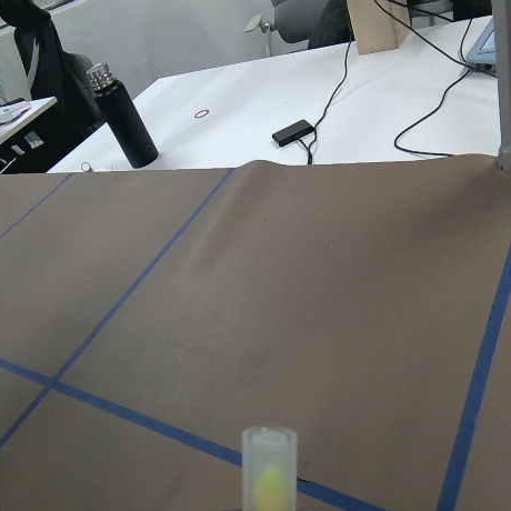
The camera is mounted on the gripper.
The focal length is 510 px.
[request] the black bottle, width
[reply] about 68 mm
[request] What is the longest dimension of the black bottle?
[reply] about 228 mm
[request] i need the depth for the black bottle
[reply] about 1089 mm
